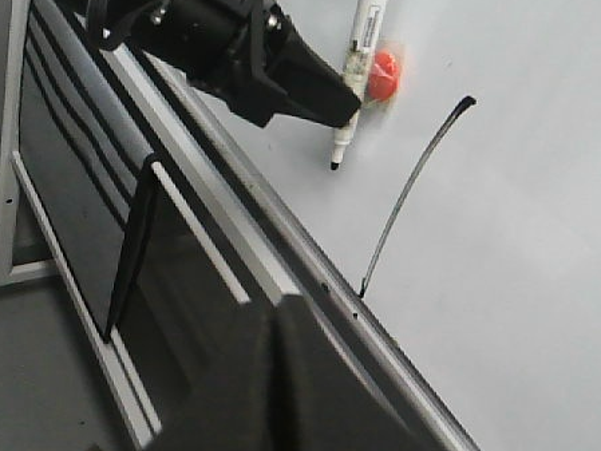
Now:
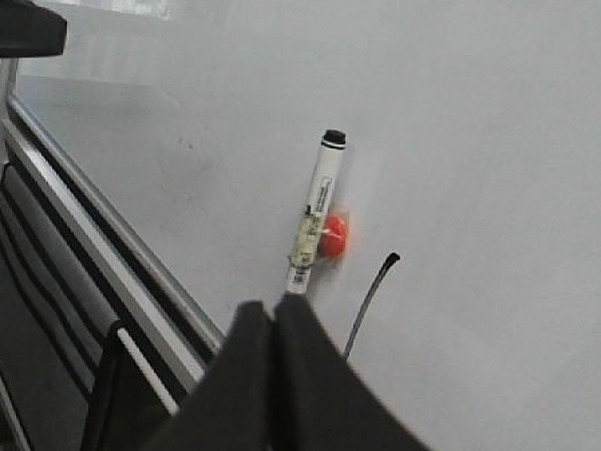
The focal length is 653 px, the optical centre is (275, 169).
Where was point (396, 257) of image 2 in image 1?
[471, 101]
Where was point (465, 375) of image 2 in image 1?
[535, 238]
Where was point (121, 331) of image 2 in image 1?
[155, 164]
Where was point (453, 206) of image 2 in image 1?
[549, 45]
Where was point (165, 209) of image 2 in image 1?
hidden
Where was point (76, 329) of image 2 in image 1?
[111, 160]
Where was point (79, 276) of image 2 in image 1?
[113, 106]
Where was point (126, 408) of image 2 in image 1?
[161, 240]
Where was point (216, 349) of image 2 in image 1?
[254, 191]
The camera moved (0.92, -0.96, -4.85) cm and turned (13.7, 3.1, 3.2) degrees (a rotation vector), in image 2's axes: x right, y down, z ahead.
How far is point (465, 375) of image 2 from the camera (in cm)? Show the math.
Same point in image 1: (535, 238)
Lens distortion: small
Corrected for the turn = (535, 238) rotated by (-13.7, -3.1, -3.2) degrees = (515, 385)
Parallax in x = 515 − 465 = 50 px
Pixels from centre = 515 − 275 = 240 px
Depth = (focal length × move right − pixels from centre × move ahead) / parallax = (653 × 0.92 − 240 × (-4.85)) / 50 = (600.76 − (-1164)) / 50 = 1764.76 / 50 = 35.3 cm
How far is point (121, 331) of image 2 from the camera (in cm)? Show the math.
Same point in image 1: (155, 164)
Lens distortion: small
Corrected for the turn = (155, 164) rotated by (-13.7, -3.1, -3.2) degrees = (118, 332)
Parallax in x = 118 − 121 = -3 px, too small to triangulate
Depth ≈ 66.2 cm
